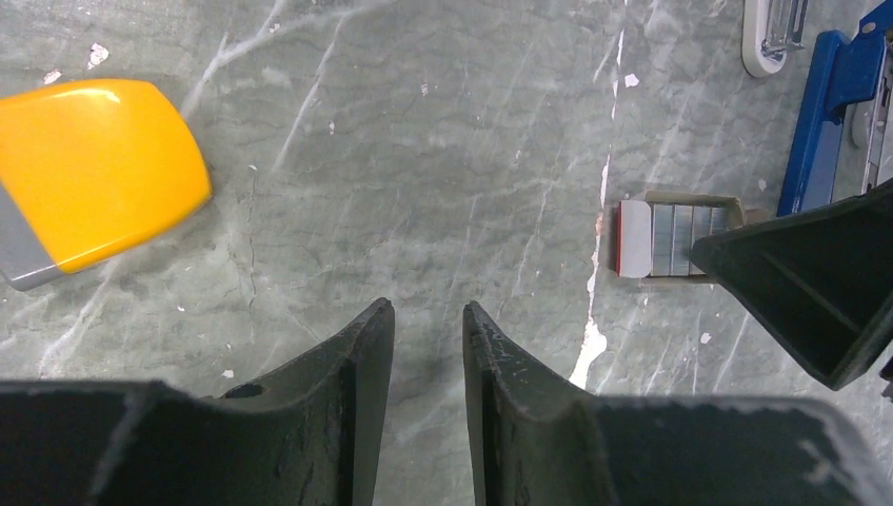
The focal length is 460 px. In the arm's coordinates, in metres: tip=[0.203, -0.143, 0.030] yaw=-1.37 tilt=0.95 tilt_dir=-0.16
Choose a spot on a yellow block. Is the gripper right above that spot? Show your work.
Yellow block: pixel (103, 174)
Spot straight below the gripper: (400, 300)
Offset right in the picture ≈ -0.087 m
Offset up in the picture ≈ 0.038 m
Picture right, in the arm's axes = (cos(yaw), sin(yaw)) = (cos(-1.37), sin(-1.37)) = (0.199, -0.980)
Picture up, in the arm's axes = (-sin(yaw), cos(yaw)) = (0.980, 0.199)
Move = offset right × picture right + offset up × picture up = -0.087 × (0.199, -0.980) + 0.038 × (0.980, 0.199) = (0.020, 0.093) m
Target = tip + move = (0.203, -0.143) + (0.020, 0.093) = (0.223, -0.050) m
Length of the move = √(0.020² + 0.093²) = 0.095 m
Lined up (within 0.02 m)? 0.095 ≥ 0.02, so no
